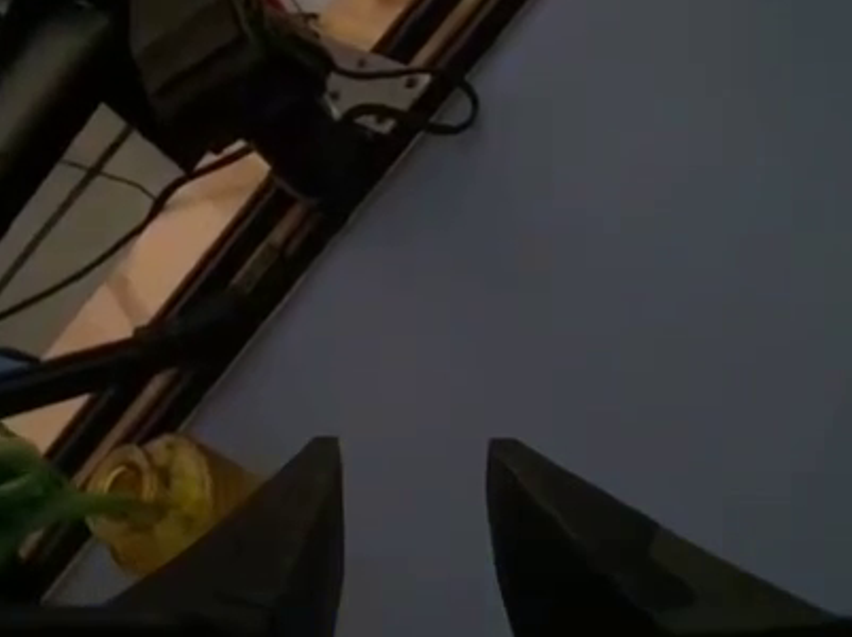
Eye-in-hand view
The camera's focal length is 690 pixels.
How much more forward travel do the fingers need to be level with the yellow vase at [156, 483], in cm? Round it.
20 cm

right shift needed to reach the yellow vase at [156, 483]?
no

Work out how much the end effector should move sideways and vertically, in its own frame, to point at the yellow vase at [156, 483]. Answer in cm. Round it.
left 11 cm / down 12 cm

